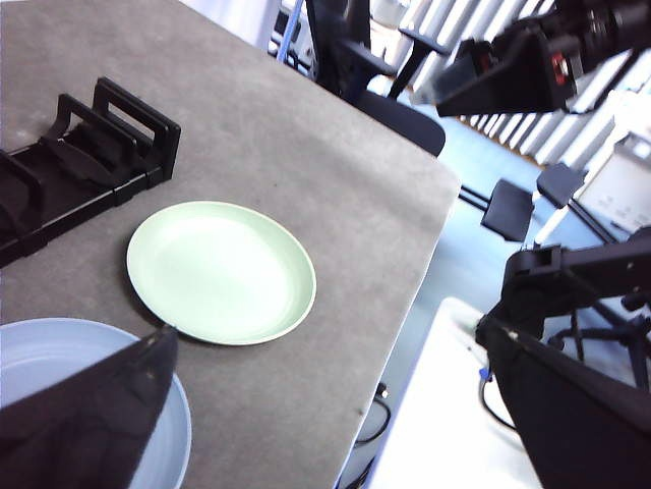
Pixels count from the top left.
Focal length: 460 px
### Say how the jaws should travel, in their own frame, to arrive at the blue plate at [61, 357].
left by 22.3 cm / down by 14.8 cm / forward by 21.0 cm

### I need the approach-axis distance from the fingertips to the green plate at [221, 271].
~35.8 cm

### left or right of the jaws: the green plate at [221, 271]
left

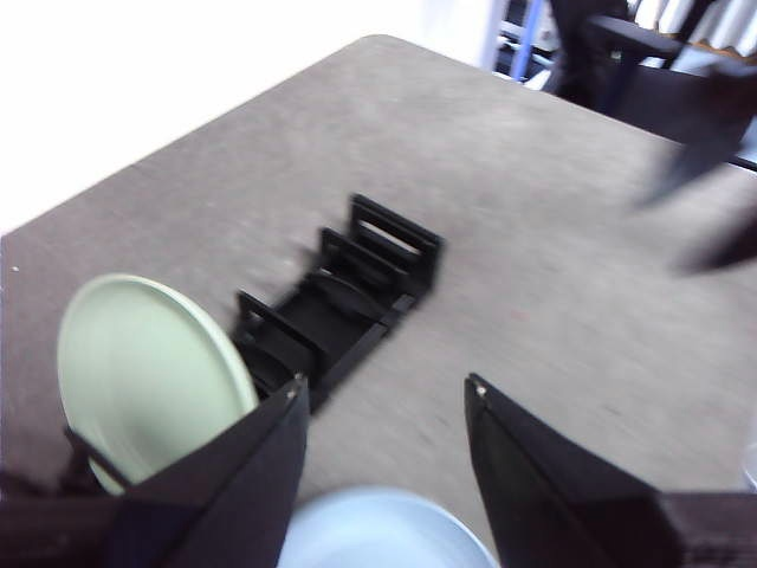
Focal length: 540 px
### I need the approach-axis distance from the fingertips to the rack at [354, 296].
~40.3 cm

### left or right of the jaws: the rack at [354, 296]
left

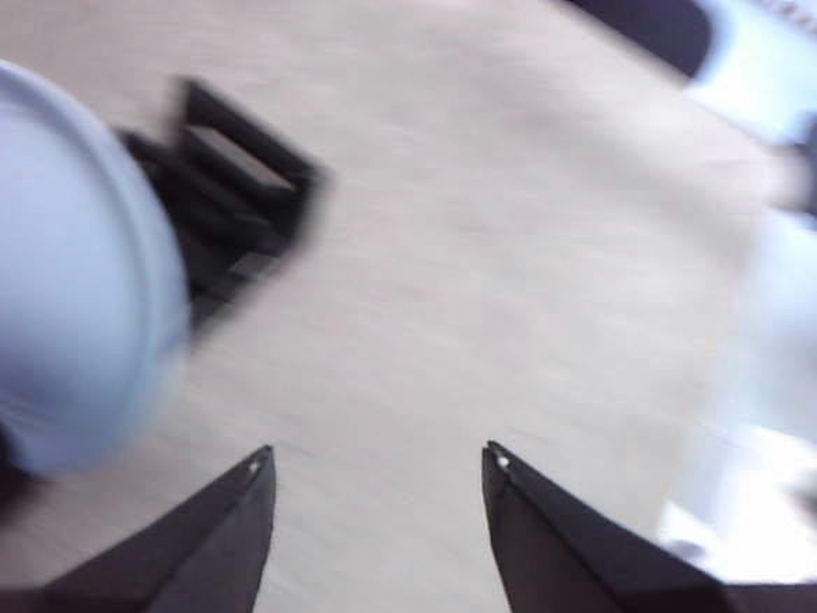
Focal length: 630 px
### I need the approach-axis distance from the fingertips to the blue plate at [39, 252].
~17.4 cm

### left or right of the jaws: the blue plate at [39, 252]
left

